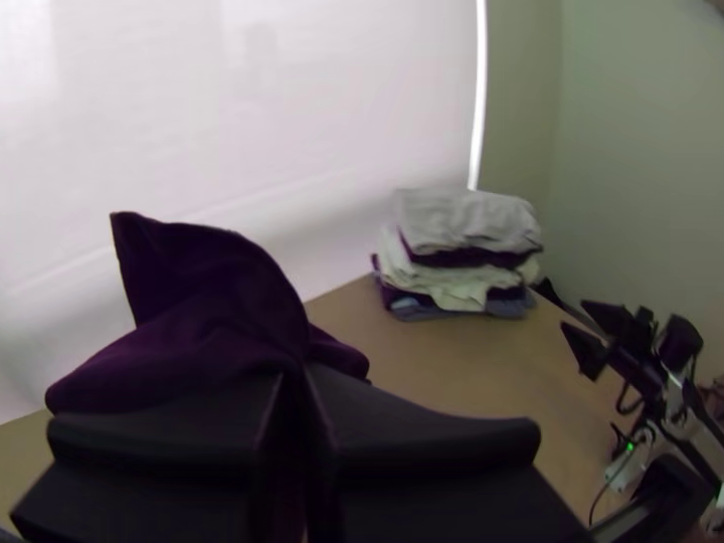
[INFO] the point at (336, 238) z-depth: 77.4 centimeters
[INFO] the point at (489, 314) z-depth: 72.2 centimeters
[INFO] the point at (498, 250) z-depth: 63.4 centimeters
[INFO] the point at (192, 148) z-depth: 47.7 centimeters
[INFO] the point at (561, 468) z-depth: 42.2 centimeters
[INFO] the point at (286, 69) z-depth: 52.1 centimeters
